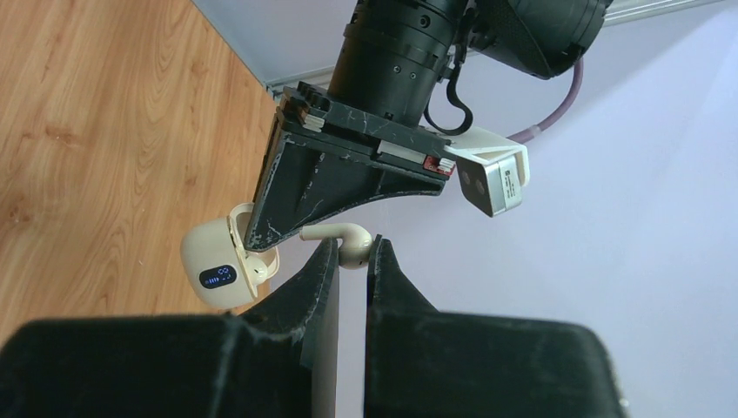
How far into the scene is the spot at pixel (75, 232), counting from the camera? Use a full sentence.
Answer: The distance from the camera to the spot at pixel (75, 232) is 378 millimetres.
Does the spot at pixel (61, 296) or the spot at pixel (691, 400) sit farther from the camera? Use a full sentence.
Answer: Depth comparison of the spot at pixel (61, 296) and the spot at pixel (691, 400): the farther is the spot at pixel (691, 400).
i need the depth for the spot at pixel (26, 131)
Use a full sentence.
Answer: The image puts the spot at pixel (26, 131) at a depth of 347 millimetres.
Depth to the spot at pixel (604, 313), please. Use a full sentence.
Answer: The depth at the spot at pixel (604, 313) is 546 millimetres.
As seen in the photo, which lies farther from the camera: the spot at pixel (560, 165) or the spot at pixel (120, 310)? Use a full sentence.
Answer: As for the spot at pixel (560, 165) and the spot at pixel (120, 310), the farther away is the spot at pixel (560, 165).
What is the Euclidean distance between the spot at pixel (26, 131) and the spot at pixel (75, 232)? Use a full sentence.
Answer: Measured in 3D, the distance from the spot at pixel (26, 131) to the spot at pixel (75, 232) is 105 millimetres.
